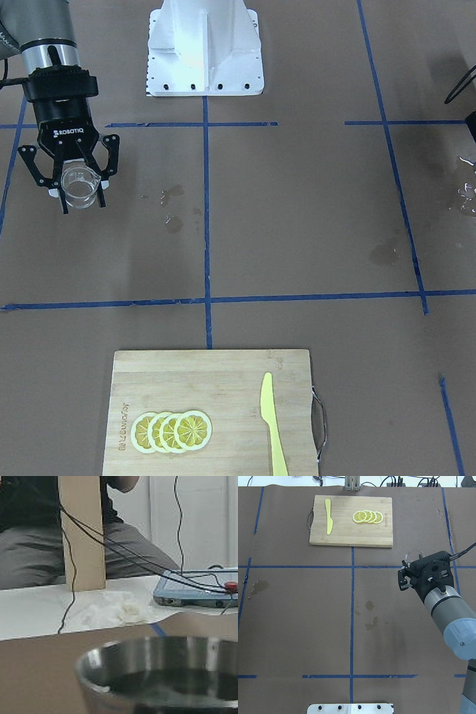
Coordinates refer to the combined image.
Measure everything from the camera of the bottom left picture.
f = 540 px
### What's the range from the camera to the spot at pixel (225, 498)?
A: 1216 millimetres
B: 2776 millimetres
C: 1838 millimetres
B: 2776 millimetres

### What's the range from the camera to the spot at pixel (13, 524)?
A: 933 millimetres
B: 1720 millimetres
B: 1720 millimetres

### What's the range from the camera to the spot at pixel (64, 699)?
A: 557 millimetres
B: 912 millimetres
A: 557 millimetres

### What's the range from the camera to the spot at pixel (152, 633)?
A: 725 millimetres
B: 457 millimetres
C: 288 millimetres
A: 725 millimetres

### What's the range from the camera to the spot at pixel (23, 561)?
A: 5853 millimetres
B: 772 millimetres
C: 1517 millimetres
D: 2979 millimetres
C: 1517 millimetres

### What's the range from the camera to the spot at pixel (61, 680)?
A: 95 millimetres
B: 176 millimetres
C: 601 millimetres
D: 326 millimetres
C: 601 millimetres

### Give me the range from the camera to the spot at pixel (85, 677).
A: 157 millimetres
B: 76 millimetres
A: 157 millimetres

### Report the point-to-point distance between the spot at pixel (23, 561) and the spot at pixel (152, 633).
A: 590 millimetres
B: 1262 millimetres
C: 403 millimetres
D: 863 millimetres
D: 863 millimetres

